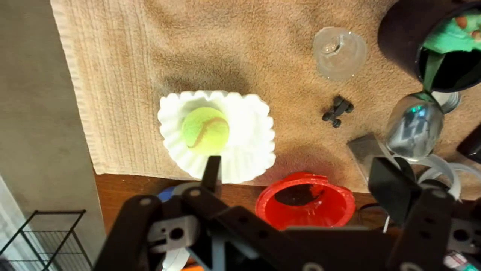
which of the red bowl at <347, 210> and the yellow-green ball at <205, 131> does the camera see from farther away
The red bowl lies farther out.
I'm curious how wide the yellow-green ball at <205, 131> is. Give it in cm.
About 6.2 centimeters, judging by the image.
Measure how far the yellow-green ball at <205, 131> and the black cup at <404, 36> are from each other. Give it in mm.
Straight line: 236 millimeters.
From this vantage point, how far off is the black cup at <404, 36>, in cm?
Its depth is about 27.6 centimeters.
